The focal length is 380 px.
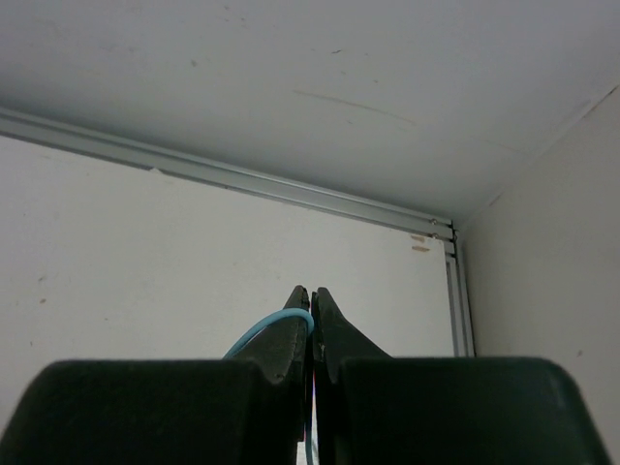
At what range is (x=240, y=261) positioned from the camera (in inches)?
20.46

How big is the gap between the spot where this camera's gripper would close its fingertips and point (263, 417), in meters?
0.103

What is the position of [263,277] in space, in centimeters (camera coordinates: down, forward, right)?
(5.9, 51.7, -6.6)

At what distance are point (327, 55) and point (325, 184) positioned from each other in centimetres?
23.1

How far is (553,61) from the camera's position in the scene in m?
0.433

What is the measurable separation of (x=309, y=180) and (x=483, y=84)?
293mm

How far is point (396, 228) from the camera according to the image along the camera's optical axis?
637mm

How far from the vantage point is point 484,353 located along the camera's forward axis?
1.918 ft

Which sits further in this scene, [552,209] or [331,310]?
[552,209]

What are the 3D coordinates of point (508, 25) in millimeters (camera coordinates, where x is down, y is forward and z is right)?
(-222, 406, 209)

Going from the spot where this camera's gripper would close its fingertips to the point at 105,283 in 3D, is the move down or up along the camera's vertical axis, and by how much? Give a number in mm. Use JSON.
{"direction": "down", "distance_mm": 36}

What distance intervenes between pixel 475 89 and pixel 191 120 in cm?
38.9

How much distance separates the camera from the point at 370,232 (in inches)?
23.74

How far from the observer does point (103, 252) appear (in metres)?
0.472

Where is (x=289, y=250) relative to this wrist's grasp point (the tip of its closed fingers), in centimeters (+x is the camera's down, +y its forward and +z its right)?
(0.0, 39.9, -3.2)

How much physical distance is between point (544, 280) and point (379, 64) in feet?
1.166

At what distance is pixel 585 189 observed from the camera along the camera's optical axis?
471 millimetres

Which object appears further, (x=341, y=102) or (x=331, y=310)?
(x=341, y=102)

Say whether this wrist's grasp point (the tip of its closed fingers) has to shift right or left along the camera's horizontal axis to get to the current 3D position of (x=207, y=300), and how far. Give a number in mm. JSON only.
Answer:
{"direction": "left", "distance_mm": 130}

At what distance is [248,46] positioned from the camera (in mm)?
457

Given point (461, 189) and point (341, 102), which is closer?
point (341, 102)

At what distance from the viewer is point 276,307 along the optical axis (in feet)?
1.650

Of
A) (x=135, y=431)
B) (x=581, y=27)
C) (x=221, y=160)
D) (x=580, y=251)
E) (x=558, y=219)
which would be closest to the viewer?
(x=135, y=431)

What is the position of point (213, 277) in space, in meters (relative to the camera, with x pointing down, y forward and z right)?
(0.057, 0.498, -0.129)

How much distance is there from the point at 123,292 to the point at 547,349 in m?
0.533

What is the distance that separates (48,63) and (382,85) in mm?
434

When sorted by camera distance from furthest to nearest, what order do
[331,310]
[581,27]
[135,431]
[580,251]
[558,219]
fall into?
1. [558,219]
2. [580,251]
3. [581,27]
4. [331,310]
5. [135,431]
